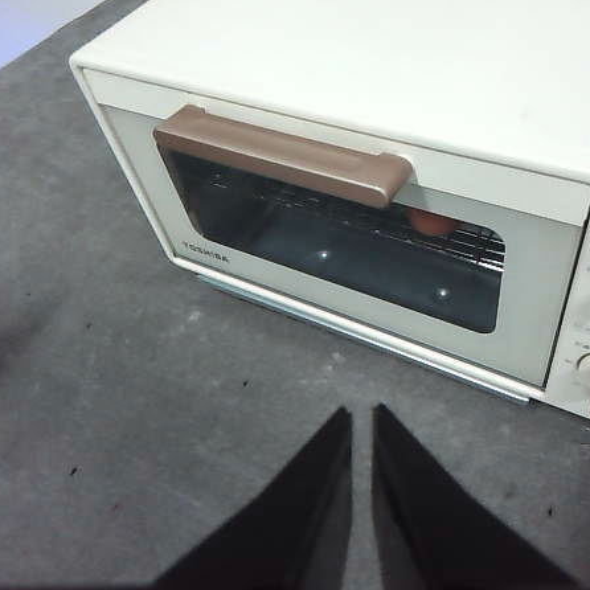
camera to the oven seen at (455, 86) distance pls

The oven seen at (455, 86) sits about 28.2 cm away.

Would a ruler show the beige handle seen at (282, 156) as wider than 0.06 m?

No

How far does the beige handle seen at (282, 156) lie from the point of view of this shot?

28.2 cm.

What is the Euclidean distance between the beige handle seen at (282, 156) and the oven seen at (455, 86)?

Approximately 8.8 cm.

